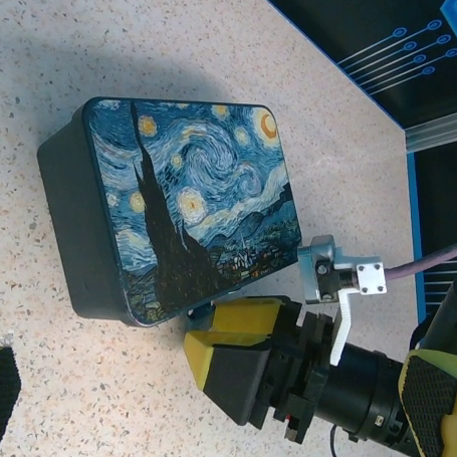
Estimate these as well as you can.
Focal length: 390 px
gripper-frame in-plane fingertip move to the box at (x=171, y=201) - Left 2.2cm / down 2.1cm
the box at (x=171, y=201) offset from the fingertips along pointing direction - 14.8cm
